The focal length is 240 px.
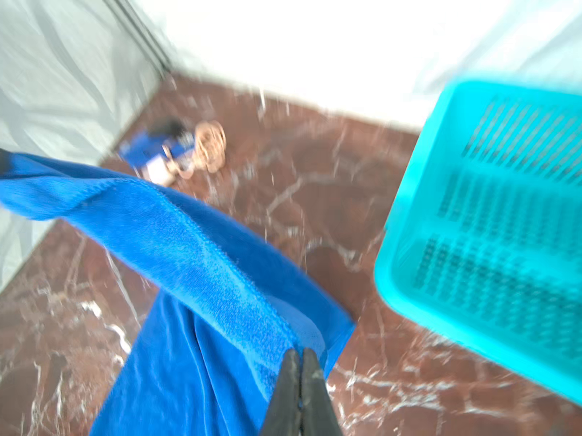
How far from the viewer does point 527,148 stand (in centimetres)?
29.4

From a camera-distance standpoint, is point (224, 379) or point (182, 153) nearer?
point (224, 379)

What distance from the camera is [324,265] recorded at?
0.35 m

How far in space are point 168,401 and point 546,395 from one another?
1.428 feet

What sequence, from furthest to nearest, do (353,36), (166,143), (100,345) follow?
(166,143) → (100,345) → (353,36)

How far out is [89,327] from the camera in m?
0.40

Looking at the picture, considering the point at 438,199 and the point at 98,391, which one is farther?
the point at 98,391

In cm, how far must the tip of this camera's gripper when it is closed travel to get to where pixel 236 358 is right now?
27.5

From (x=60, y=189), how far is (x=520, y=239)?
0.45m

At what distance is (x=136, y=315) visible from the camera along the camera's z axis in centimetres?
39.1

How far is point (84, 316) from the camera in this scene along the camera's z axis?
0.41 meters

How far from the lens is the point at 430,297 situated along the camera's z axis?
0.30 m

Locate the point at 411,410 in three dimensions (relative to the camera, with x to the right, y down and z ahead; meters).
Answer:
(0.133, 0.198, 0.266)

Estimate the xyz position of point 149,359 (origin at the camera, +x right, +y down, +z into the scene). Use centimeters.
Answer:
(-20.2, 19.0, 35.7)

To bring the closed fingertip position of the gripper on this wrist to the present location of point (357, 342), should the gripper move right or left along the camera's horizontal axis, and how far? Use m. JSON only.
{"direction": "right", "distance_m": 0.082}

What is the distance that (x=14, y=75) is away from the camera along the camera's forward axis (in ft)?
1.50

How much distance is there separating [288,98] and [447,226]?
1.149 ft

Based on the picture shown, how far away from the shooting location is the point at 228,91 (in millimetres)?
529

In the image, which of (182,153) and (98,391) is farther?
(182,153)

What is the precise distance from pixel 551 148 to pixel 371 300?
0.888 ft

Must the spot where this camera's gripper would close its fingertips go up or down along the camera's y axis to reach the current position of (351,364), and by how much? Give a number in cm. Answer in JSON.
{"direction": "down", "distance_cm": 11.5}

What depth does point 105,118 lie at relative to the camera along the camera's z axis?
23.61 inches

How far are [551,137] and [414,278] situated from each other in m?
0.21

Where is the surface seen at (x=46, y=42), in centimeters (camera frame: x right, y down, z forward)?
(-45.9, -31.1, 47.6)

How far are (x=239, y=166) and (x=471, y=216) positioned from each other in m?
0.36

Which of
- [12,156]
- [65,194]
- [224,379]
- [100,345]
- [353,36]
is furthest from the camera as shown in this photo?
[100,345]

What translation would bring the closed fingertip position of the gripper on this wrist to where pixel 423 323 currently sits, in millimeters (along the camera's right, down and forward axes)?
(111, 32, 110)
